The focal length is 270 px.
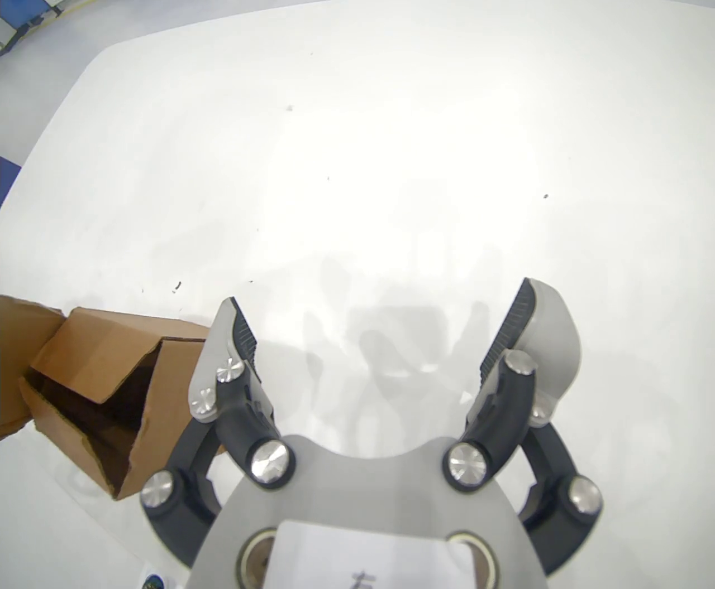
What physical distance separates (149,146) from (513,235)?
16.11 inches

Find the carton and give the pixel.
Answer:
[107,390]

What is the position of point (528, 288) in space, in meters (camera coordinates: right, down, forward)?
(0.056, 0.001, 0.094)

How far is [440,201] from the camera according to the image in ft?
0.674

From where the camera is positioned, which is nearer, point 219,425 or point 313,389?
point 219,425

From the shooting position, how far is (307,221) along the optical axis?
0.225m

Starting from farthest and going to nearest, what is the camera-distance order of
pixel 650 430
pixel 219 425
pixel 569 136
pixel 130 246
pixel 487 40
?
pixel 130 246 → pixel 487 40 → pixel 569 136 → pixel 650 430 → pixel 219 425

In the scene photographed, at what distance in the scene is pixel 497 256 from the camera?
0.185m

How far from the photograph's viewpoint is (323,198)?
228mm

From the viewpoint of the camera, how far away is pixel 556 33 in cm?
22.4

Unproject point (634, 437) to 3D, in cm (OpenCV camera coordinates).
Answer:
(14.8, 8.4, 14.1)

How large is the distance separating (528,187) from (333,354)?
18.5cm

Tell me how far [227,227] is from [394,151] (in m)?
0.165

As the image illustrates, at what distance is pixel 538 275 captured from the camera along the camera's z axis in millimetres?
176

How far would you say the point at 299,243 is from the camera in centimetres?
22.1

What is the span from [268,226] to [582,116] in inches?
10.49

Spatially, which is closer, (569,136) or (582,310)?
(582,310)

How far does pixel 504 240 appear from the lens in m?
0.187
